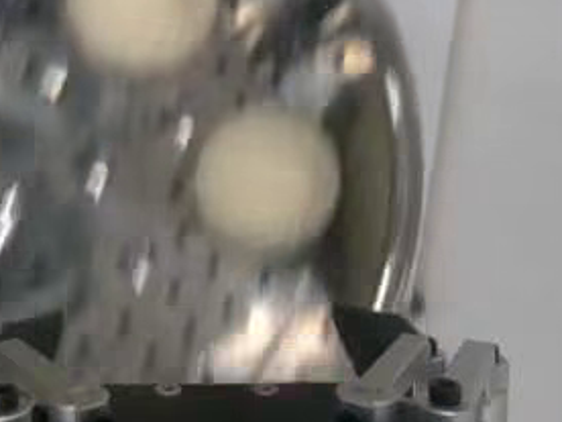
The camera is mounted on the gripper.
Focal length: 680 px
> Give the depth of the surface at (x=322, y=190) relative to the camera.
~0.325 m
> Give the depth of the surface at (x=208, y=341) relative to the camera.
~0.344 m
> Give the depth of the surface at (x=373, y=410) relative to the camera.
~0.158 m
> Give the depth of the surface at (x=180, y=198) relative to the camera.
~0.339 m
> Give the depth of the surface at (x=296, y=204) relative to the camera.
~0.325 m
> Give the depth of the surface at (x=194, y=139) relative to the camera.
~0.342 m
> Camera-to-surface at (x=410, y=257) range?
~0.319 m
